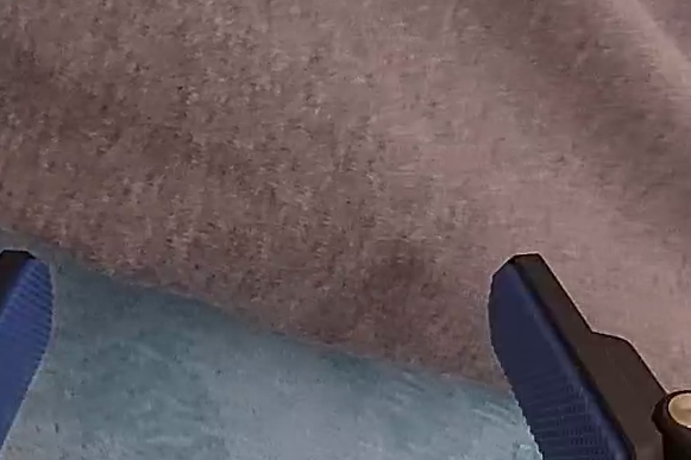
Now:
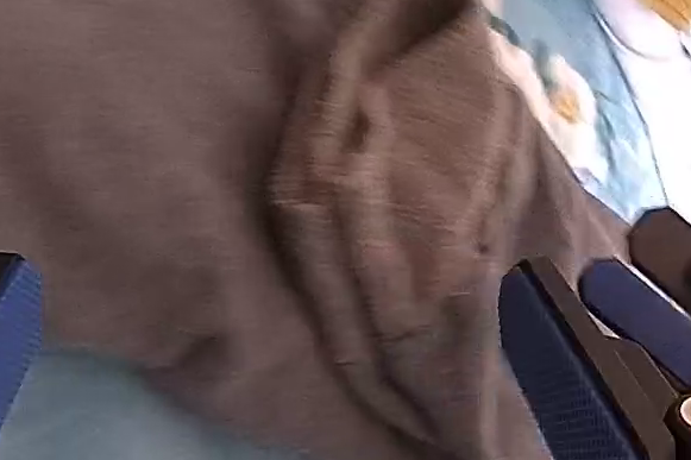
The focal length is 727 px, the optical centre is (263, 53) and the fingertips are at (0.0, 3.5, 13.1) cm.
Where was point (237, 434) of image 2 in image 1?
[375, 361]
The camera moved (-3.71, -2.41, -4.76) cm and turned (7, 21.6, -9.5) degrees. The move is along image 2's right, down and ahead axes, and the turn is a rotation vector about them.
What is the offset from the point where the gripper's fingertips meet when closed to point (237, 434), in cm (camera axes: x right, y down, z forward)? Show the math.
Same point in image 1: (375, 361)
Lens distortion: large, but it has little effect on this depth
Without the rotation = (375, 361) rotated by (-7, -21.6, 9.5) degrees = (30, 475)
Disparity in x = 30 - 237 = -207 px
Pixels from centre = 30 - 263 = -233 px
Depth = (focal length * move right - pixels from centre * move ahead) / disparity = (727 * (-3.71) - (-233) * (-4.76)) / (-207) = (-2697.17 - 1109.08) / (-207) = -3806.25 / (-207) = 18.4 cm
Right of the camera: about -0.7 cm
Down from the camera: about 10.7 cm
From the fingertips = (right, down, depth) - fingertips = (-0.7, 10.7, 18.4) - (0.0, 3.5, 13.1) = (-0.7, 7.2, 5.3) cm
Between the fingers? no
